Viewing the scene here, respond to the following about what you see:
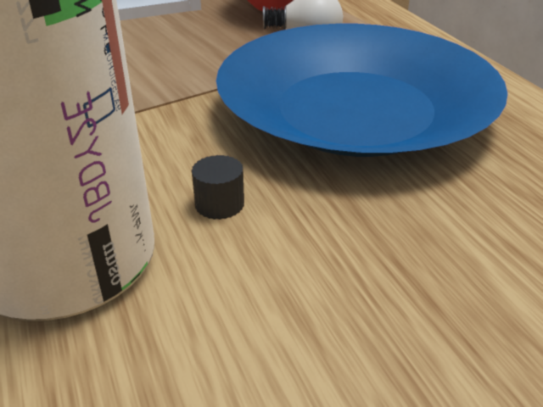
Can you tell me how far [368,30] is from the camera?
1.143 feet

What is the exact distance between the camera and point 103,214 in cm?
18.2

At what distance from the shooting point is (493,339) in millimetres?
192

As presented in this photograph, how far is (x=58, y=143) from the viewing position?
16.0 centimetres

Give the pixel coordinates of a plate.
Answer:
(361, 88)

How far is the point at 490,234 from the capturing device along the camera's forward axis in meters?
0.233

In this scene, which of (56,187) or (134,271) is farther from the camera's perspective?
(134,271)

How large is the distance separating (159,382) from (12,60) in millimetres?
98

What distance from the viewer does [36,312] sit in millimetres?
191

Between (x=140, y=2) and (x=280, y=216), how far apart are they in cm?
24.3

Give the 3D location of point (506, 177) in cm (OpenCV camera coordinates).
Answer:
(10.2, -1.1, 26.3)

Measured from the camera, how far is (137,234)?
0.660 feet

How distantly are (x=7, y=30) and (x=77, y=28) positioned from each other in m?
0.017

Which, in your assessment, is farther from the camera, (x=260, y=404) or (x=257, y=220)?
(x=257, y=220)

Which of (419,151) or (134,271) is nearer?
(134,271)

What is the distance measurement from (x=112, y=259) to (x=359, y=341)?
83mm

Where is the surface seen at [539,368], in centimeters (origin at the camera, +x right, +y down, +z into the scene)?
(8.1, 5.0, 18.3)

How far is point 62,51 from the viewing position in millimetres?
149
